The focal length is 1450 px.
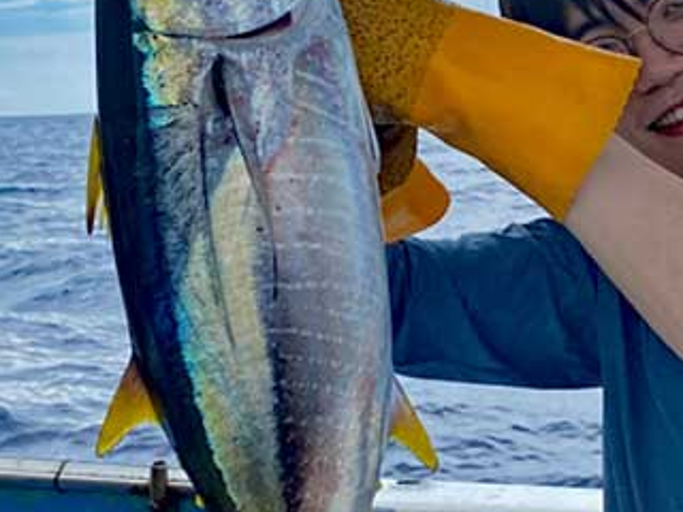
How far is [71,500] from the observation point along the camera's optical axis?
4.02m

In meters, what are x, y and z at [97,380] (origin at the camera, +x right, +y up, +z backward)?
(-1.68, -0.87, -10.17)

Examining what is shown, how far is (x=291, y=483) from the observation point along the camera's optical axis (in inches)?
52.5

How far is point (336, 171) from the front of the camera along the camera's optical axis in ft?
3.99

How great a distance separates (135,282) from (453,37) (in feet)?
1.14

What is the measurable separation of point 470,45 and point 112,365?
9652 mm

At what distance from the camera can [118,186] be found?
1.25m

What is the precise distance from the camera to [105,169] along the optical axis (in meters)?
1.26

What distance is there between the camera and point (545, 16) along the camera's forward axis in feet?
5.78

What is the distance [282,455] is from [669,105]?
66cm

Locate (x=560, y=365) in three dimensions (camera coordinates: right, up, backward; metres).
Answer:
(0.30, -0.15, -2.00)

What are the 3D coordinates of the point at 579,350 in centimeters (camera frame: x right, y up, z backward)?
(33, -13, -200)

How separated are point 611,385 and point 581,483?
16.8 ft

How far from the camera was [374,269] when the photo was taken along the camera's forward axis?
1.26 m

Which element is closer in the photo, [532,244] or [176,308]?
[176,308]

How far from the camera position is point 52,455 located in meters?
7.78

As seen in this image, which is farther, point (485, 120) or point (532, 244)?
point (532, 244)

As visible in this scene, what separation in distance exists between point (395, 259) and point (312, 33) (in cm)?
80

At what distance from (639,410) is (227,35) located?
35.0 inches

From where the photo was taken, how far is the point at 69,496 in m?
4.02
